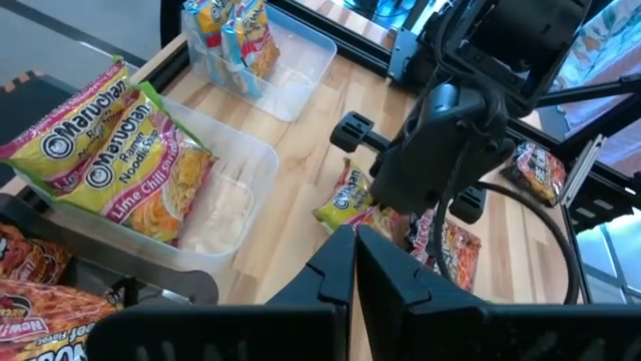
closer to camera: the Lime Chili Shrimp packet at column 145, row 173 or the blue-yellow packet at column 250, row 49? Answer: the Lime Chili Shrimp packet
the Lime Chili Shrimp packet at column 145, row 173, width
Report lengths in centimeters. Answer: approximately 9.7 centimeters
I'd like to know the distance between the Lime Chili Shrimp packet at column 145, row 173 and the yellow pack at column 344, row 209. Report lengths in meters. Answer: approximately 0.220 meters
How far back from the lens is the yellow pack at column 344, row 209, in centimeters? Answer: approximately 40.1 centimeters
